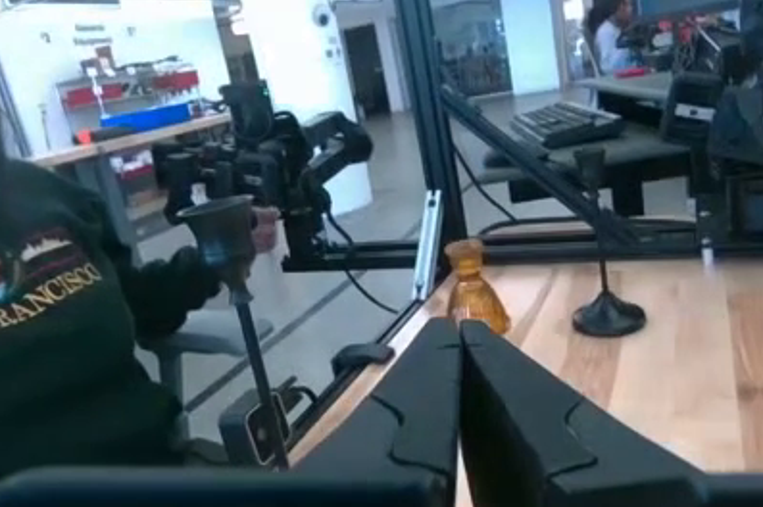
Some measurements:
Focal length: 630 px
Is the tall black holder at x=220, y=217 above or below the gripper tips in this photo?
above
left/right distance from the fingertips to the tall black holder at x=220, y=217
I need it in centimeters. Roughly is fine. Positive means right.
-8
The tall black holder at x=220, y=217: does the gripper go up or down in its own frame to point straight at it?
down
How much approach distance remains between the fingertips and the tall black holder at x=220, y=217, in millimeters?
145
